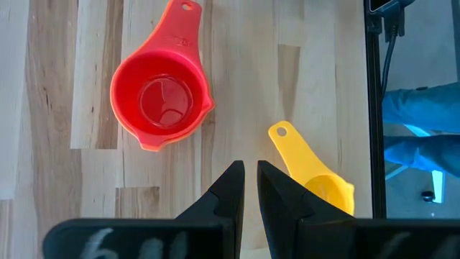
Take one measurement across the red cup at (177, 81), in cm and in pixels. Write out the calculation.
Actual size ~ 8.2 cm
Edges: (136, 49), (212, 108)
Apparent size = sqrt((212 - 136)**2 + (108 - 49)**2) = 96 px
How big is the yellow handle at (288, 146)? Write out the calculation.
Actual size ~ 6.9 cm
Edges: (271, 126), (313, 176)
Apparent size = sqrt((313 - 271)**2 + (176 - 126)**2) = 65 px
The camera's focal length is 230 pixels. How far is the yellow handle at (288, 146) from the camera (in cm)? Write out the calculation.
Depth = focal length * actual size / apparent size = 230 * 6.9 / 65 = 24.4 cm
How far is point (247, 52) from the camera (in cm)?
28.3
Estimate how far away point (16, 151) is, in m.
0.222
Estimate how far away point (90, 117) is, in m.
0.239
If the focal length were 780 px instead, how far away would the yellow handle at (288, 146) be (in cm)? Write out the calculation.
Depth = focal length * actual size / apparent size = 780 * 6.9 / 65 = 82.8 cm
